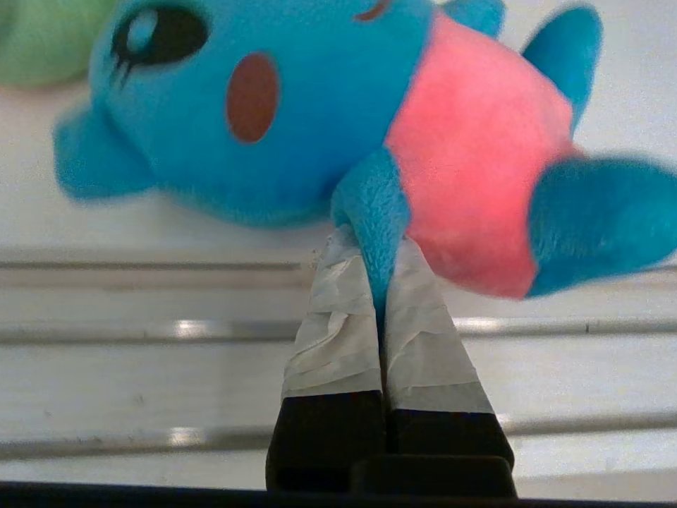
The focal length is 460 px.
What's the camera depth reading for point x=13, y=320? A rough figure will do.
199 mm.
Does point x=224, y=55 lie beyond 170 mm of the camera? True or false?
False.
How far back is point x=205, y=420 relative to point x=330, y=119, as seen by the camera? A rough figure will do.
83 mm.
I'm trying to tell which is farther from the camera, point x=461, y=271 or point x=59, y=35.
Point x=59, y=35.
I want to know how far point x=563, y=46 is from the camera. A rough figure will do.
153 mm.
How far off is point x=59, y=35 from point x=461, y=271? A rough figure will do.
178 mm.
